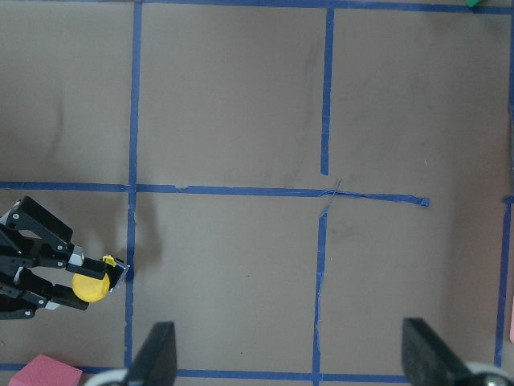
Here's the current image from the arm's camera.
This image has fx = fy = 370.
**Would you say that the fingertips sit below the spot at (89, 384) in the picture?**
No.

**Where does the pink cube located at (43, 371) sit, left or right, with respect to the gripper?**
Going by the photo, left.

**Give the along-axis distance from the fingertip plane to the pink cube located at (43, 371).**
Something like 0.273 m.

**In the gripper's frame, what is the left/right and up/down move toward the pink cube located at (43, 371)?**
Go 0.278 m left and 0.190 m down.

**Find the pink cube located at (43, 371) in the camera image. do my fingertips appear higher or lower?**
The fingertips are higher in the camera image.

